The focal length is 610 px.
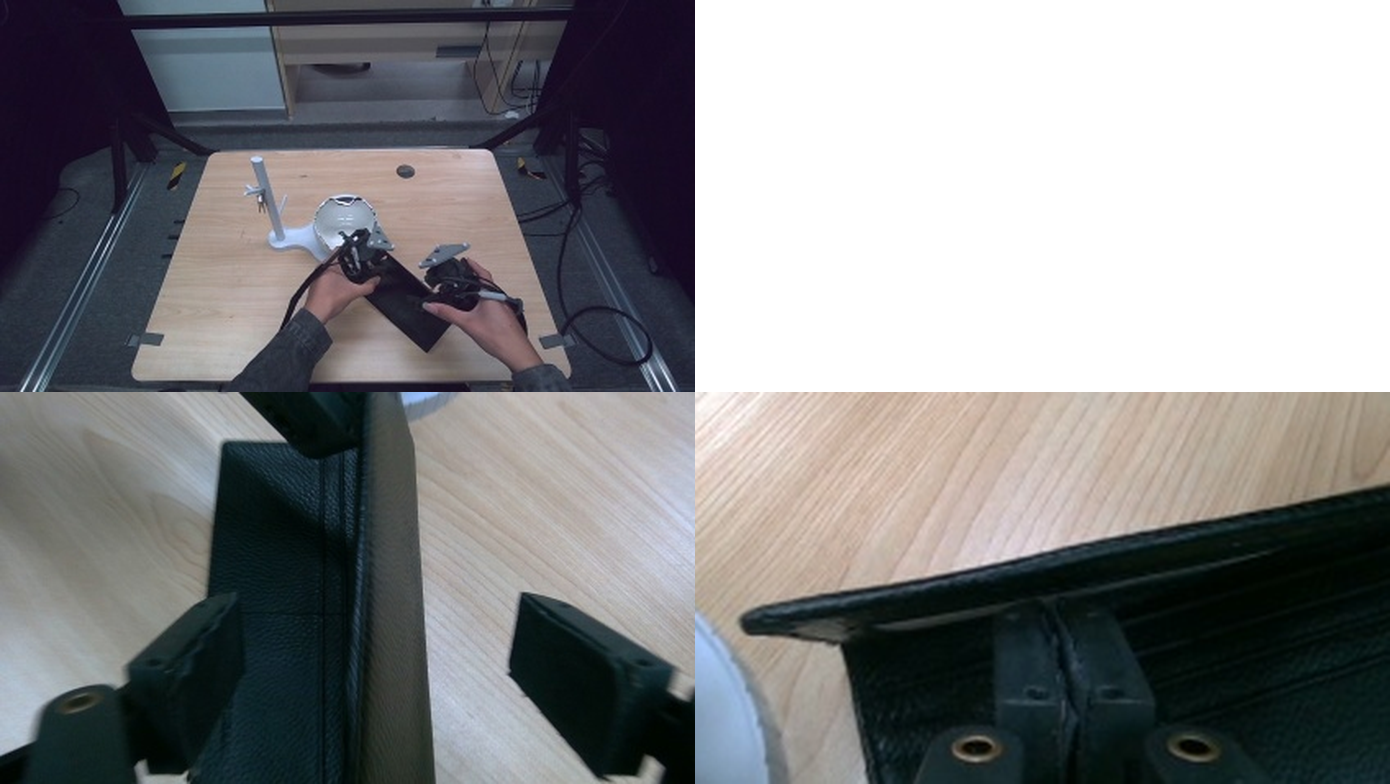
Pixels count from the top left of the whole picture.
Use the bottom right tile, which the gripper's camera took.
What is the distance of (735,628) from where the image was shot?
16.9cm

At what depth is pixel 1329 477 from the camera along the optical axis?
8.55 inches

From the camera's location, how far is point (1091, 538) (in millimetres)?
196

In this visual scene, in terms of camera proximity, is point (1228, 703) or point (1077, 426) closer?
point (1228, 703)

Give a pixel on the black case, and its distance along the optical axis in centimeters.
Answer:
(1287, 684), 17.2 centimeters

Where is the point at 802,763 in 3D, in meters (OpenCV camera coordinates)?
(-0.064, 0.046, 0.153)

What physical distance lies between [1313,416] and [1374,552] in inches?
2.55

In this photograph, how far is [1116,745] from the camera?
7.7 cm

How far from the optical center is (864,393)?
216 mm

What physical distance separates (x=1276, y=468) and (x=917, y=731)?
0.492 feet

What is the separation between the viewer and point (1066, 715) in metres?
0.080

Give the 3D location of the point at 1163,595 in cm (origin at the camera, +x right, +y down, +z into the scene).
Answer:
(3.5, 0.2, 17.9)

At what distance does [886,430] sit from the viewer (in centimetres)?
20.9

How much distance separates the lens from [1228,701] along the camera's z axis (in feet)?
0.551

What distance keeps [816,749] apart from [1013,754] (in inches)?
4.20

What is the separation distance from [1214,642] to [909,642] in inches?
3.37

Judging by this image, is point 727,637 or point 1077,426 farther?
point 1077,426

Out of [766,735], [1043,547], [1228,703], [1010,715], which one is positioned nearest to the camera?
[1010,715]
